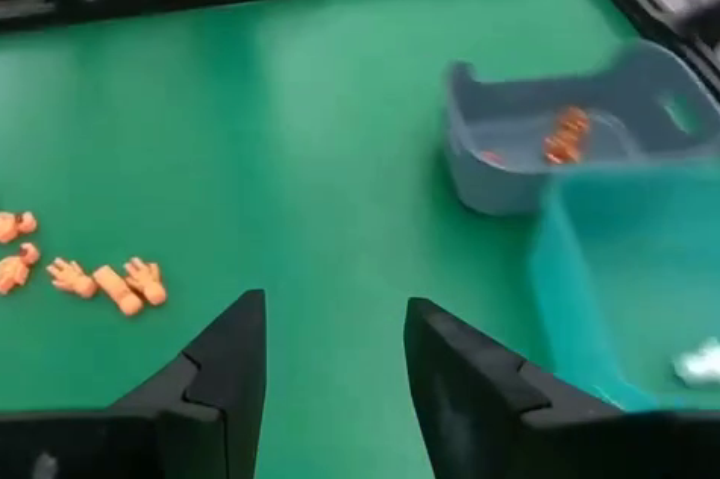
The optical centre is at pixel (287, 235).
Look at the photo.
Operator: From the spot where the gripper fingertips meet, where is the small white skeleton? I want three numbers in millimeters, along the camera axes x right, y down, z forward.
Robot: (218, 50, 147)
